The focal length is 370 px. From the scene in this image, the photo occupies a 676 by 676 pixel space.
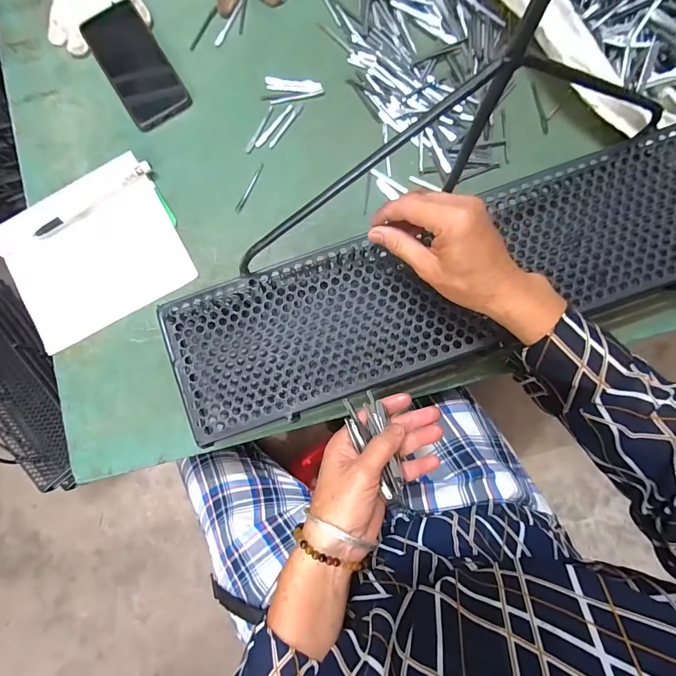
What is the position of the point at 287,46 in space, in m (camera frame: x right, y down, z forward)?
(-0.065, -0.365, 0.486)

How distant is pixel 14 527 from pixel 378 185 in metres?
1.28

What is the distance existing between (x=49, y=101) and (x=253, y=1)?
0.29 metres

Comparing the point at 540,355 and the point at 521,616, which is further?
the point at 540,355

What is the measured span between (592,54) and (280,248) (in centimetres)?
39.6

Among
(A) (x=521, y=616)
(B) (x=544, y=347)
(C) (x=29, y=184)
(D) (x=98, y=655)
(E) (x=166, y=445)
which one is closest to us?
(A) (x=521, y=616)

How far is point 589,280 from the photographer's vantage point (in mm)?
365

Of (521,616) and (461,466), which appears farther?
(461,466)

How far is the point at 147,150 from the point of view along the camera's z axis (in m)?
0.46

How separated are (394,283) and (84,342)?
36.2 cm

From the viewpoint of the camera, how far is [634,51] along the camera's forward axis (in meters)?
0.44

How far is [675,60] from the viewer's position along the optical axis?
434mm

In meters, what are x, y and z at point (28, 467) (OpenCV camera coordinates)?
(-0.700, 0.295, 0.800)

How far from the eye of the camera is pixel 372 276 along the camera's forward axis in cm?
36.7

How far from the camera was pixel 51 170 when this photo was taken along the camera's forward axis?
45.9 cm

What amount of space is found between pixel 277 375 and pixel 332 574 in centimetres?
17.2

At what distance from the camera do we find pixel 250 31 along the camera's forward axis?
0.49 metres

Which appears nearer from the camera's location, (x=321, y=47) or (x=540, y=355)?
(x=540, y=355)

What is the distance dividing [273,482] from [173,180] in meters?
0.41

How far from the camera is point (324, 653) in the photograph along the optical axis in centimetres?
26.3

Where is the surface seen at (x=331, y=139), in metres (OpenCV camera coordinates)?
(-0.010, -0.239, 0.466)

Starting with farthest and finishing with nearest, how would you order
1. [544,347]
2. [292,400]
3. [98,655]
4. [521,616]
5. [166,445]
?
[98,655]
[166,445]
[292,400]
[544,347]
[521,616]

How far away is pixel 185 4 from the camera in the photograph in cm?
51.9
